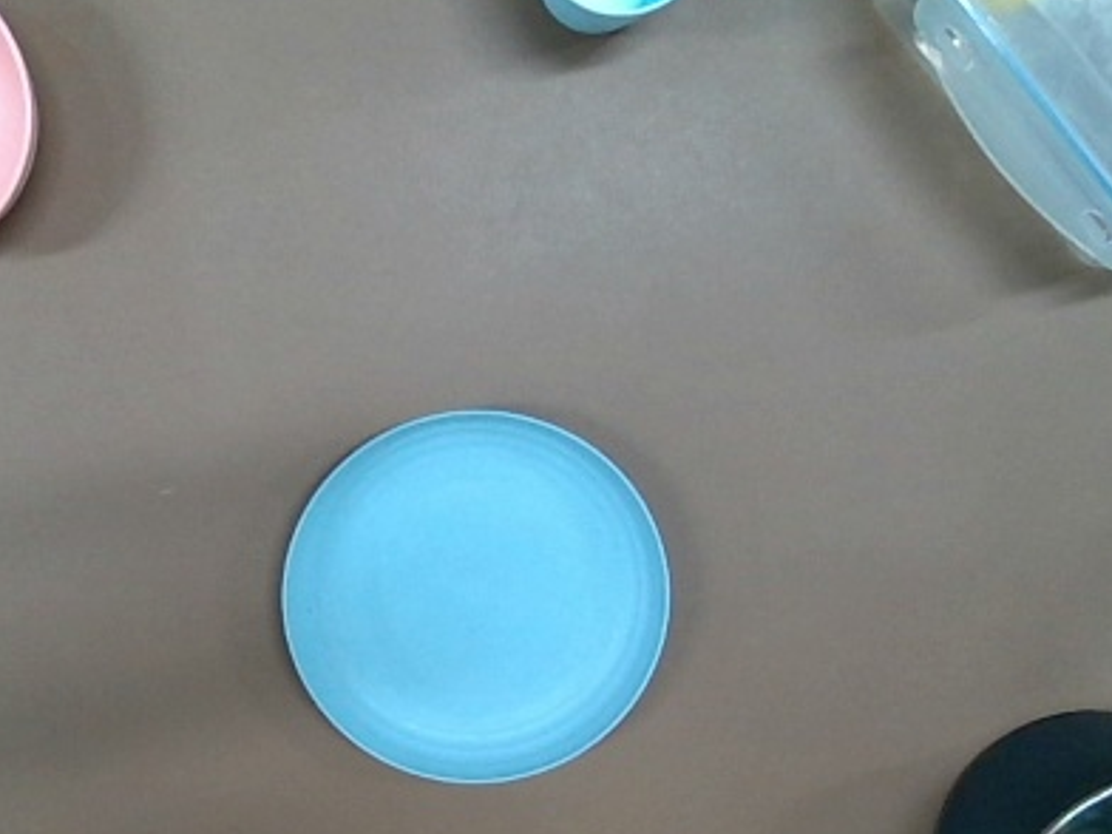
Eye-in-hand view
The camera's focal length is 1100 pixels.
[request] Where along the depth axis is the blue plate, counting from the camera, in cm? Leave out the unit.
[reply] 58.7
[request] How broad is the blue plate, in cm? Leave out the unit.
[reply] 20.1
